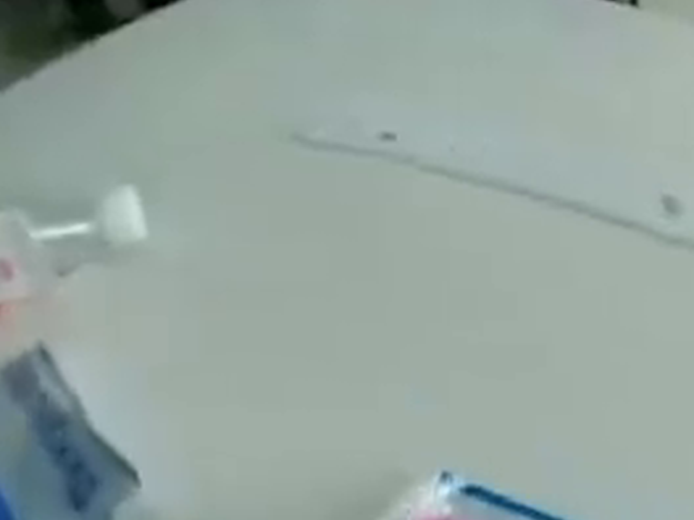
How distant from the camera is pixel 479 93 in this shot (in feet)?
1.426

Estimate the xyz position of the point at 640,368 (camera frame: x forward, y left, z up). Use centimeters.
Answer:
(22.0, -13.3, -4.3)

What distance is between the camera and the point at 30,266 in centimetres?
24.7

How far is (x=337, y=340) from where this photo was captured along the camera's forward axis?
241 millimetres

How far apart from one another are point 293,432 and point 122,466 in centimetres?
6.7

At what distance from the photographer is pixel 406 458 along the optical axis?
0.639ft

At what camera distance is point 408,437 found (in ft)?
0.660

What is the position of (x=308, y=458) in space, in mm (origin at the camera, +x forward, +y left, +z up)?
(196, 12, -72)

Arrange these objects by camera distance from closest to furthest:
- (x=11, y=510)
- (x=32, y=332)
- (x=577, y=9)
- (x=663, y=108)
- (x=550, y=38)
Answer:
(x=11, y=510), (x=32, y=332), (x=663, y=108), (x=550, y=38), (x=577, y=9)

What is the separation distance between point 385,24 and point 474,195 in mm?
361

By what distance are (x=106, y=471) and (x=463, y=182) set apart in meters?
0.255

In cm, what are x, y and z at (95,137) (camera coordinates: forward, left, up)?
(42.6, 20.5, 10.7)

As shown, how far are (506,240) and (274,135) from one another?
0.615 feet

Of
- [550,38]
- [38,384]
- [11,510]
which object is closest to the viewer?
[11,510]

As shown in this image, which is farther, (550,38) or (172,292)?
(550,38)

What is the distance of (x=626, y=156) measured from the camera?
0.356 meters

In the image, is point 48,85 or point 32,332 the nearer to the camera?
point 32,332

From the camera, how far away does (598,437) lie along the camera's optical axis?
7.71 inches

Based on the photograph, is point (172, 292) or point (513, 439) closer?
point (513, 439)

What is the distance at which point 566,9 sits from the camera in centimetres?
66.9

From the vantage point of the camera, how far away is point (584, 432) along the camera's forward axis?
19.8 centimetres

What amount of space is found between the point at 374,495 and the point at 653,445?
0.380 ft

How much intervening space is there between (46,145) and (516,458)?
17.17 inches
